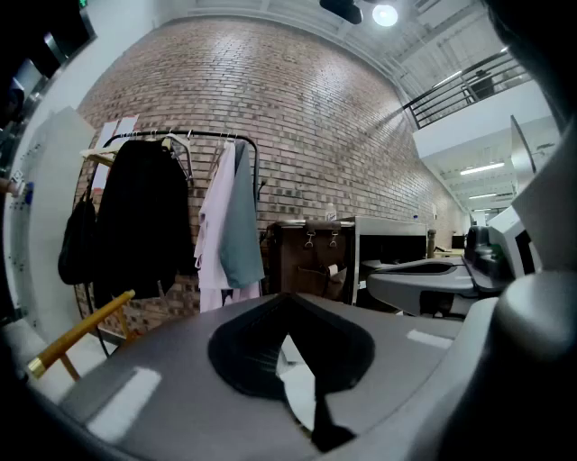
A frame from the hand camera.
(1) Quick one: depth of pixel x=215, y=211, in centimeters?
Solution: 38.3 cm
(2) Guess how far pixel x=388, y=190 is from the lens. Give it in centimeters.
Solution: 136.2 cm
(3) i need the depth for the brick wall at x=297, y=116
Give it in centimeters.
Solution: 99.9 cm
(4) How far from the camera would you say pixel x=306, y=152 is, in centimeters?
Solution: 101.0 cm
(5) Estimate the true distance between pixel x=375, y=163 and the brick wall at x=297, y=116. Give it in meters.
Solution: 0.987 m
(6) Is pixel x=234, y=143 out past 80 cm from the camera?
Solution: No
